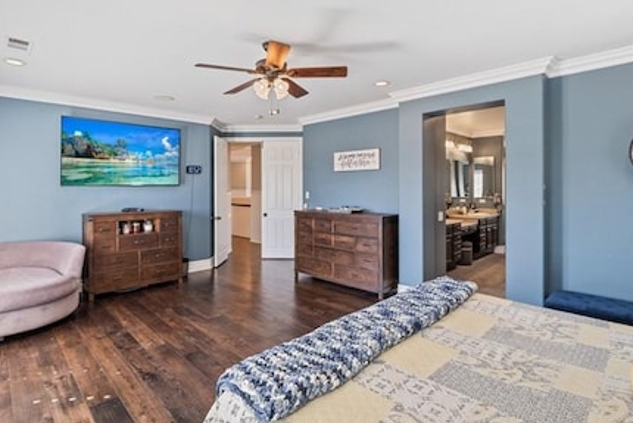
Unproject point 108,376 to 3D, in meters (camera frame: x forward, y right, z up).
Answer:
(2.54, -1.49, -1.16)

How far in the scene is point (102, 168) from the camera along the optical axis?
14.7 ft

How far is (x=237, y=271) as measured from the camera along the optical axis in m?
5.68

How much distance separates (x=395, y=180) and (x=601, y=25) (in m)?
2.61

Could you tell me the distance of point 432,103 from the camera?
4.09 meters

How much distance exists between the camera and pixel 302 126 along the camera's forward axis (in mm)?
6061

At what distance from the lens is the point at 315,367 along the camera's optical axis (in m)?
1.41

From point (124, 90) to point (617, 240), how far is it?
5165 millimetres

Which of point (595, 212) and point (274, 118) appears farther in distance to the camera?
point (274, 118)

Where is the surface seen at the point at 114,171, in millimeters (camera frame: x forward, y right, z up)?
(4590, -2760, 554)

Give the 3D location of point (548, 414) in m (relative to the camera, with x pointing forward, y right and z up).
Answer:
(1.31, 0.75, -0.66)

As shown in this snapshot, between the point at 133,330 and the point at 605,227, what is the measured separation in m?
4.35

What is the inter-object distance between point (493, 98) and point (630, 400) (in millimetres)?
2948

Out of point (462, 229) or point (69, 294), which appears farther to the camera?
point (462, 229)

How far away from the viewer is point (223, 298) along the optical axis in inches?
170

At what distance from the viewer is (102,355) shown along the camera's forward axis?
2.83 metres

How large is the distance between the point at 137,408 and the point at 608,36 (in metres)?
4.22

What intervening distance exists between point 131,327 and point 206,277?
190cm

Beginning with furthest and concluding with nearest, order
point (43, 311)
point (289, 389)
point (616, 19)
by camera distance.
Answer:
point (43, 311) > point (616, 19) > point (289, 389)

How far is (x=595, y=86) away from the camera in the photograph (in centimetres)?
329

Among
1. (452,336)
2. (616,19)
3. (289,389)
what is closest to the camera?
(289,389)

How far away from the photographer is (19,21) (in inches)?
86.7

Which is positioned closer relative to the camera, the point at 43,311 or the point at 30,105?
the point at 43,311
